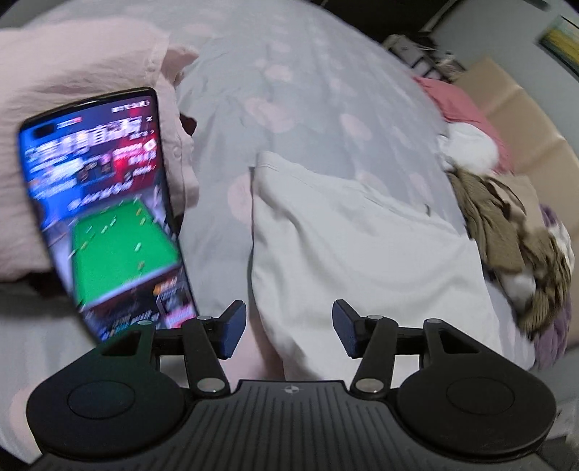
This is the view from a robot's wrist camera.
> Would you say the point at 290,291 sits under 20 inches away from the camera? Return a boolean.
true
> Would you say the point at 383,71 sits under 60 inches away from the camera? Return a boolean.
true
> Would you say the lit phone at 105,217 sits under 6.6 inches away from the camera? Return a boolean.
true
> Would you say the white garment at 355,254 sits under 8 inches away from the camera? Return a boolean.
false
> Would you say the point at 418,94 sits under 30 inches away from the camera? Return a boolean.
false
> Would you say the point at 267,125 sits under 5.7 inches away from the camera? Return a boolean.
false
